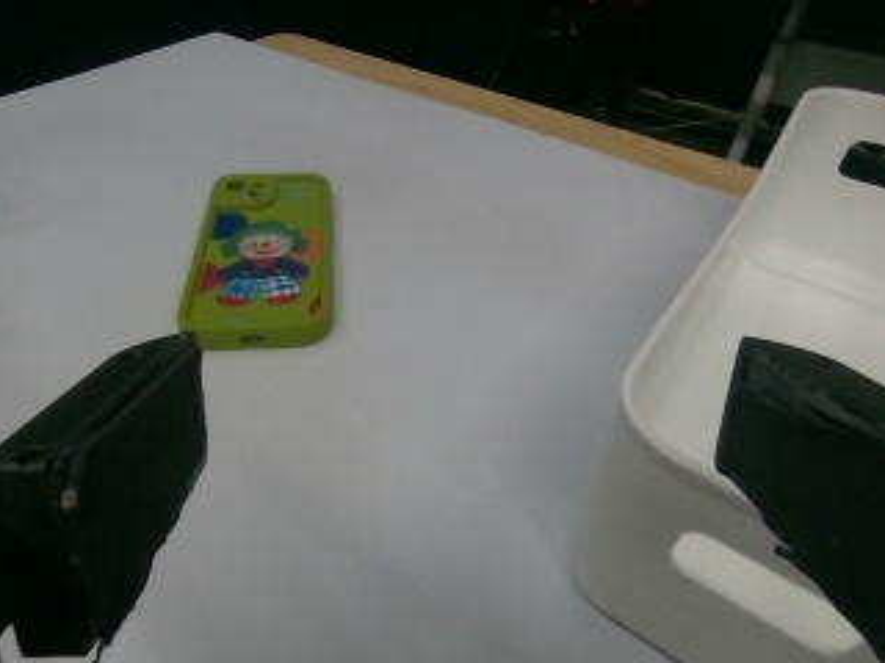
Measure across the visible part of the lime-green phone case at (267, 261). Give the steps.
Physical span ≈ 7.3 cm
Opposite edges: (194, 261), (330, 261)
Span in the image = 330 - 194 = 136 px
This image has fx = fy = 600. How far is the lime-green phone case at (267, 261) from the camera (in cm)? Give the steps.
Distance from the camera = focal length · physical span / span in the image = 600 · 7.3 / 136 = 32.2 cm
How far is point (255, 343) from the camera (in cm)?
29.0
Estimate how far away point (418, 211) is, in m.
0.385
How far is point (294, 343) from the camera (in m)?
0.292
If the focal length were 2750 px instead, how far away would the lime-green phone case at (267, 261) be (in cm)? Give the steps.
Distance from the camera = focal length · physical span / span in the image = 2750 · 7.3 / 136 = 147.6 cm
